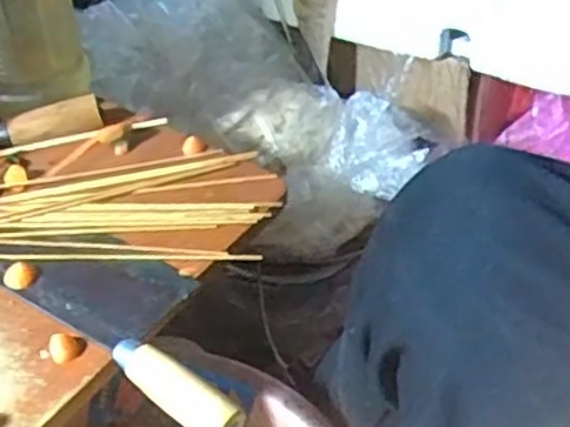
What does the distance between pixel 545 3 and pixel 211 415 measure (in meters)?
0.779

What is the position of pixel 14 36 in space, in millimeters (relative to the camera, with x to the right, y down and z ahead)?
(-234, -154, 668)

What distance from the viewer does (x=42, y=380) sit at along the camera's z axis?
0.516 m

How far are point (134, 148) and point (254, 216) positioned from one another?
0.465 ft

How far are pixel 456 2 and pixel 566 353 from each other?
29.66 inches

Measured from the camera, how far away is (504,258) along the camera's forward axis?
356mm

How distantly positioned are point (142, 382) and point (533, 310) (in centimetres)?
27.4

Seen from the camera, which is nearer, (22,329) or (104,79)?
(22,329)

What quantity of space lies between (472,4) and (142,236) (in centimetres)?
60.2

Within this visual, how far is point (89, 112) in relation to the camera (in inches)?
27.18

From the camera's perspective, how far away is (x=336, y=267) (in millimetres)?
860

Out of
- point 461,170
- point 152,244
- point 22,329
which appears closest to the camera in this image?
point 461,170

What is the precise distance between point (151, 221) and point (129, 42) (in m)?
0.299

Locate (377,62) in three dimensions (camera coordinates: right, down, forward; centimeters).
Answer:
(11.2, -18.5, 98.0)

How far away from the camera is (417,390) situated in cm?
39.0

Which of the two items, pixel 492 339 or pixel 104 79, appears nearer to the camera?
pixel 492 339

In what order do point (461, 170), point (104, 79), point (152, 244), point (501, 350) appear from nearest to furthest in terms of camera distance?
1. point (501, 350)
2. point (461, 170)
3. point (152, 244)
4. point (104, 79)

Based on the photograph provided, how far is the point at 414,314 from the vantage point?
15.10 inches

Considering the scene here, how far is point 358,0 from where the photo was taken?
3.192 feet

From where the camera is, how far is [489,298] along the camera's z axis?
0.353m

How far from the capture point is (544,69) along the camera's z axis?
1.128 meters

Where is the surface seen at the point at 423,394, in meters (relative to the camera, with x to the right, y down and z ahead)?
(0.066, 0.087, 0.385)

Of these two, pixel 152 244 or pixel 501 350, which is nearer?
pixel 501 350
